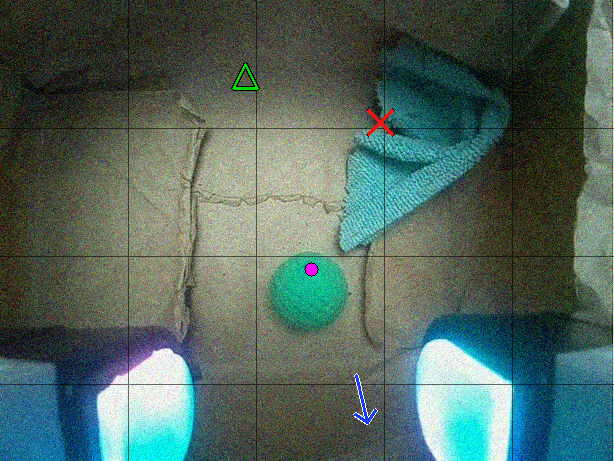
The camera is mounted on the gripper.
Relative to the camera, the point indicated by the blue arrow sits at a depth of 18 cm.
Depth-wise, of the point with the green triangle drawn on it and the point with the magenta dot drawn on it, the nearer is the point with the magenta dot drawn on it.
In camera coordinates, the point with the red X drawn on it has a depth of 18 cm.
